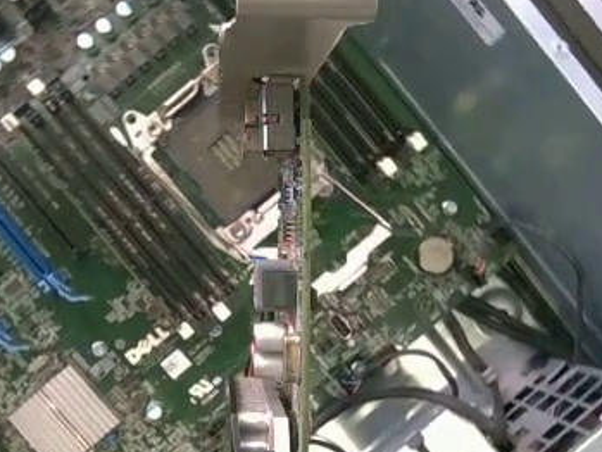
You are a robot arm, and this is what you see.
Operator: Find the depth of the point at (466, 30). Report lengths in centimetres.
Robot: 28.5 centimetres
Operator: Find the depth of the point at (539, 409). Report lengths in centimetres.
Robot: 35.8 centimetres
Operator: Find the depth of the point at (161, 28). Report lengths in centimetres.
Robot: 36.2 centimetres
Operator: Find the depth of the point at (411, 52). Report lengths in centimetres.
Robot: 34.2 centimetres
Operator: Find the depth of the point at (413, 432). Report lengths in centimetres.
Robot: 29.7 centimetres
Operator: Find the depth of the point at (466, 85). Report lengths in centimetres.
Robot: 31.6 centimetres
